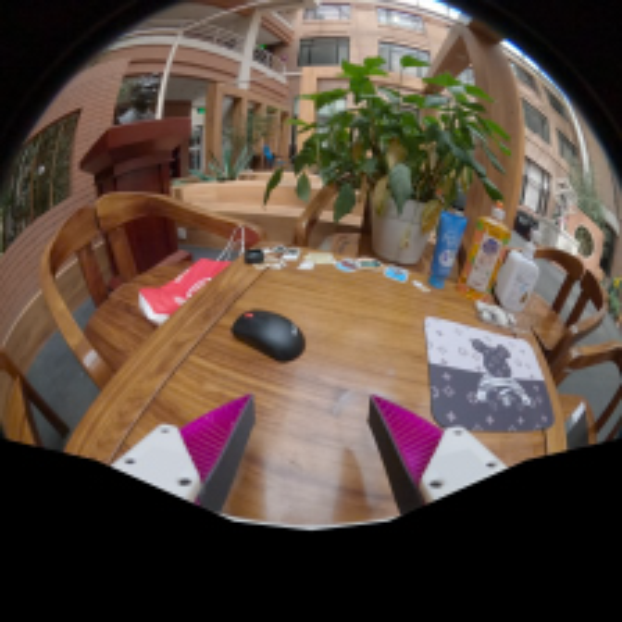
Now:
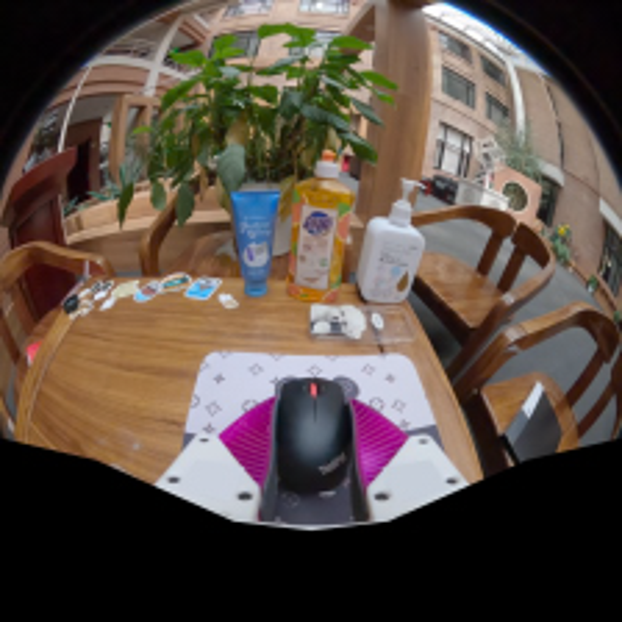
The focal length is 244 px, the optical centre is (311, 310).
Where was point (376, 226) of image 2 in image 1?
[515, 256]
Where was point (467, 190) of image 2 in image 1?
[546, 229]
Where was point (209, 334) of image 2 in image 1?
[419, 305]
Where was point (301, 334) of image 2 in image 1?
[473, 317]
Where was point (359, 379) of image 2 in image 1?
[509, 348]
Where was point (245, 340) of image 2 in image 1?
[444, 313]
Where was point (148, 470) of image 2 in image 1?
[404, 389]
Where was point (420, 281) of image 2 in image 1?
hidden
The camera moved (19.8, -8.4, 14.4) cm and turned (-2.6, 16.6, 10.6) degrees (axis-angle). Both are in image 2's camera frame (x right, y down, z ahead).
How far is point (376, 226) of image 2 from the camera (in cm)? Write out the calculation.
Same point in image 1: (515, 256)
Lens distortion: too large to triangulate
Estimated depth: about 32.3 cm
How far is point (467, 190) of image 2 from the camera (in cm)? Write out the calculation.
Same point in image 1: (546, 229)
Lens distortion: too large to triangulate
Estimated depth: about 414.7 cm
